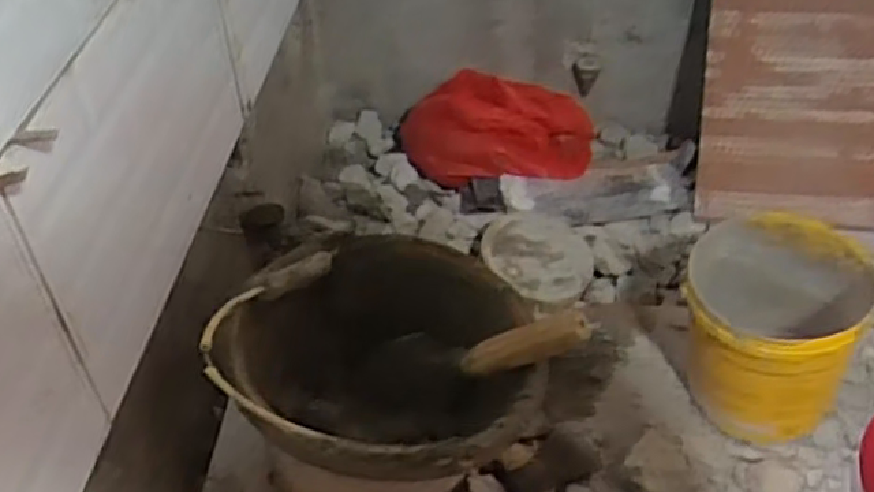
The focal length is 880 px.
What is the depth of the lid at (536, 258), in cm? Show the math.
Endpoints: (481, 257), (593, 257)
Real span ≈ 15.2 cm
Span in pixels = 593 − 481 = 112 px
Distance from the camera = focal length × real span ÷ span in pixels = 880 × 15.2 ÷ 112 = 119.4 cm
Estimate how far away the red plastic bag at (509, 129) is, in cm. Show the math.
Endpoints: (399, 135), (591, 119)
Real span ≈ 28.5 cm
Span in pixels = √((591 − 399)² + (135 − 119)²) = 193 px
Distance from the camera = focal length × real span ÷ span in pixels = 880 × 28.5 ÷ 193 = 129.9 cm
